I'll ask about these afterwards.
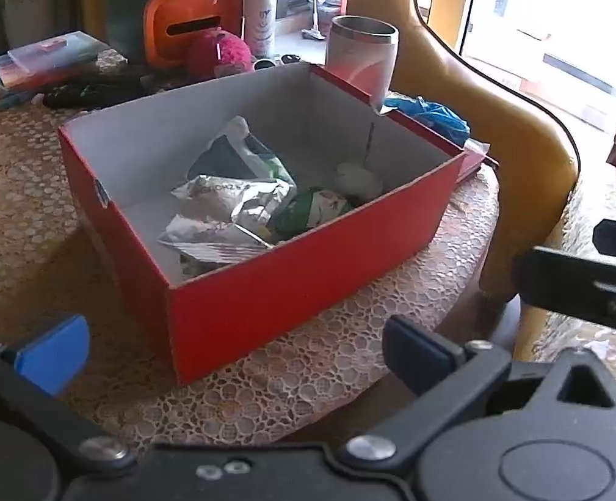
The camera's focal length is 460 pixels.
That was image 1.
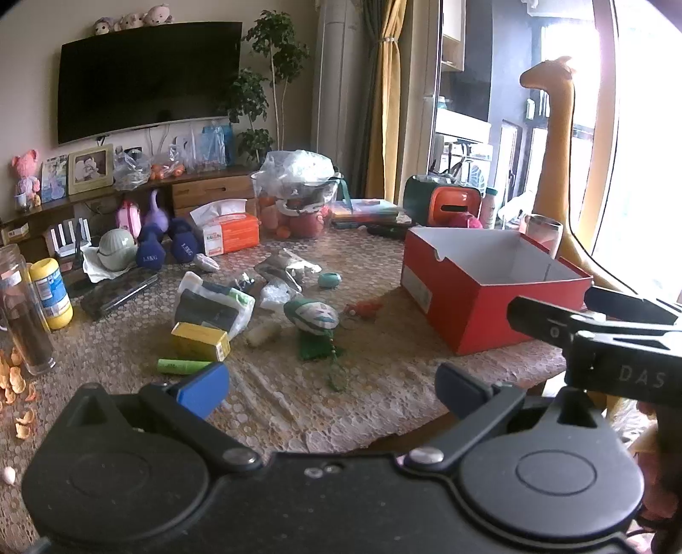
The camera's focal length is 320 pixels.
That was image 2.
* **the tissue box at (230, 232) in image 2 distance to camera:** 24.7 inches
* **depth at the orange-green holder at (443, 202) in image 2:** 30.9 inches
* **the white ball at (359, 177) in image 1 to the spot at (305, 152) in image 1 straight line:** 3.8 inches
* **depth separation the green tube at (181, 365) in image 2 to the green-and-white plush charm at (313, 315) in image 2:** 2.4 inches
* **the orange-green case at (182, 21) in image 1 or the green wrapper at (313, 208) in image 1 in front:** The green wrapper
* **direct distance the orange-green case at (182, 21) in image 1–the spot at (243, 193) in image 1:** 16.3 inches
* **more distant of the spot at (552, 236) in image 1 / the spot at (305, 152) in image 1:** The spot at (552, 236) in image 1
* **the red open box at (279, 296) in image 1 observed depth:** 11.5 inches
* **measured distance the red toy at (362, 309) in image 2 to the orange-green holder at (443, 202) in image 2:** 19.0 inches
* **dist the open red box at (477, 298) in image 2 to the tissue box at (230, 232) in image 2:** 19.4 inches
